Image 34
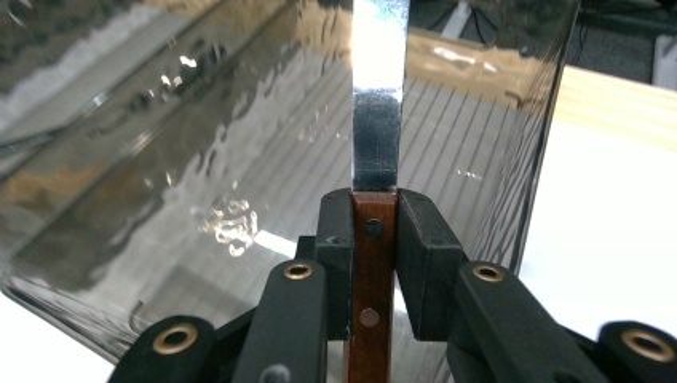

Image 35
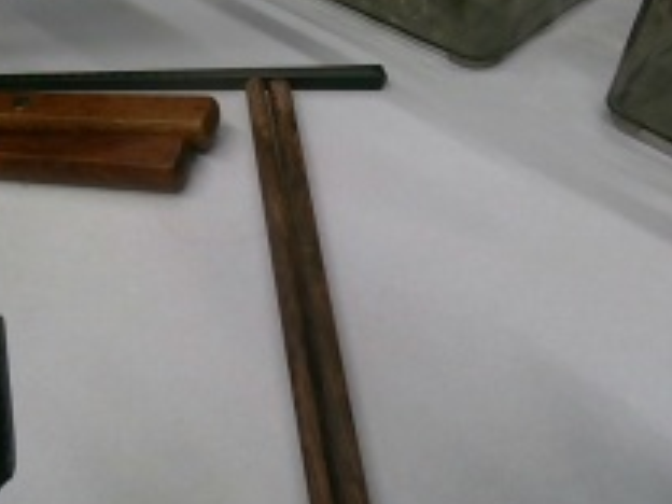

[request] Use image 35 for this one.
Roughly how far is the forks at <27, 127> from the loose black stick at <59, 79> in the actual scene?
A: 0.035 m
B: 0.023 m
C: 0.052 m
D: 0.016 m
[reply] A
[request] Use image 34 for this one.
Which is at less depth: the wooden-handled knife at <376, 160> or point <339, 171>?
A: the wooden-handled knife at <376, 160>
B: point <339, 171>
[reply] A
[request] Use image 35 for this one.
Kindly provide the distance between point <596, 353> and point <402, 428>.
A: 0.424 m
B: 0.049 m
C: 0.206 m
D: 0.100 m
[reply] B
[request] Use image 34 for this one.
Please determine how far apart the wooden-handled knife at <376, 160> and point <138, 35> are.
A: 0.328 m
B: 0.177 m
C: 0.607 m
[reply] A
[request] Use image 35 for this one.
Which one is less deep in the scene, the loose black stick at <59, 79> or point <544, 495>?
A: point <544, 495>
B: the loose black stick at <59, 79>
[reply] A
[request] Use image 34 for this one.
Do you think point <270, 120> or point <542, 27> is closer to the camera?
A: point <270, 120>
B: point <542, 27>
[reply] B
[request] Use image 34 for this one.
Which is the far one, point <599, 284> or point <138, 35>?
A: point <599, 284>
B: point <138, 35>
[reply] B
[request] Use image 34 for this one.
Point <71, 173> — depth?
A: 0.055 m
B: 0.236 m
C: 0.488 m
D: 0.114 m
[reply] B
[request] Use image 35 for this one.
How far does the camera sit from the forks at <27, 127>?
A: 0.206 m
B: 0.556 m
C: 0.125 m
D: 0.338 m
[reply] A
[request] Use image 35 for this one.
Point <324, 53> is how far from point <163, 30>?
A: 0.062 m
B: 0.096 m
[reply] A
